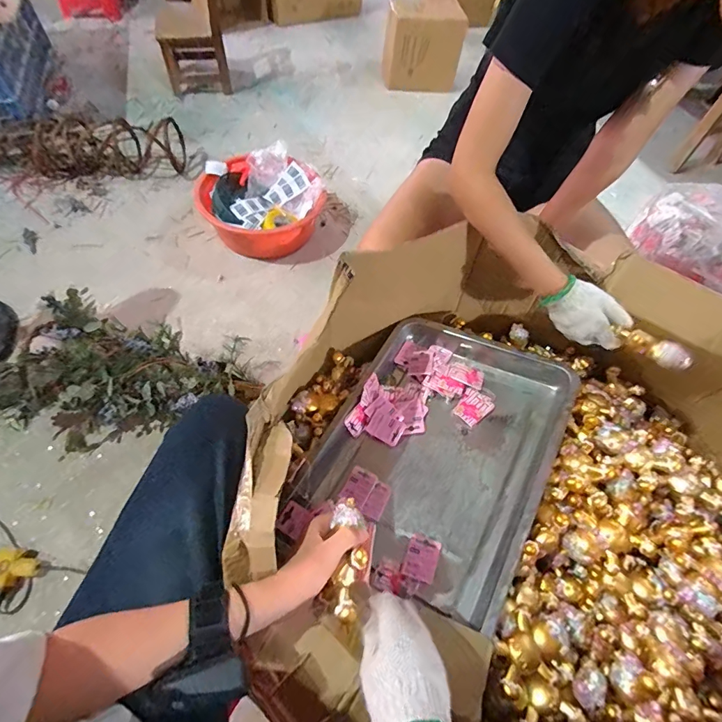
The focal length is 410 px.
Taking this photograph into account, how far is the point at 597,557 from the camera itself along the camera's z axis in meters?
0.561

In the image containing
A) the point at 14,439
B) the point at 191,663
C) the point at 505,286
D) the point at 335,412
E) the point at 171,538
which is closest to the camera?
the point at 191,663

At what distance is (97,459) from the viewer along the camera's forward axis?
3.456 ft

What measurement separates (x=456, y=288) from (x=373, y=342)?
0.193 m

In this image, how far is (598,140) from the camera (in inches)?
26.86

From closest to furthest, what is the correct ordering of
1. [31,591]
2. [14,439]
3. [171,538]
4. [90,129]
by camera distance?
1. [171,538]
2. [31,591]
3. [14,439]
4. [90,129]

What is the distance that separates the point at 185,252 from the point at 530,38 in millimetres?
1242

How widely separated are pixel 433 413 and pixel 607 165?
51.1 cm

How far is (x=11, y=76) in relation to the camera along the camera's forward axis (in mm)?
1674

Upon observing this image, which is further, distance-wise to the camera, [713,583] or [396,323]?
[396,323]

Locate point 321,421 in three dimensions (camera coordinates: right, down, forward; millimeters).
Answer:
(-69, 106, 715)

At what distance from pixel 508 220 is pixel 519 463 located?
38.4cm

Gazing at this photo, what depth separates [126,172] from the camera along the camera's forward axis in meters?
1.641

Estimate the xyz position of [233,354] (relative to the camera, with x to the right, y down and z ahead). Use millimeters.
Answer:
(-339, -18, 1096)

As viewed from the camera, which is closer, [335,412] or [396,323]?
[335,412]

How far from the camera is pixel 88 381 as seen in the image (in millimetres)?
1010

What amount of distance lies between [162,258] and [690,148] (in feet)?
7.982

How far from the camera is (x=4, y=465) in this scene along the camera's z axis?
103.5cm

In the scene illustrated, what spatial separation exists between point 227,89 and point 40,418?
79.05 inches

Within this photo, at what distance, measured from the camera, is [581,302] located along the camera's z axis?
630 millimetres

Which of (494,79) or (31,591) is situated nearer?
(494,79)

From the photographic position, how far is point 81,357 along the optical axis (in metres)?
0.996

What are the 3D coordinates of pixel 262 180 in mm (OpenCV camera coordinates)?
(-350, -640, 1460)
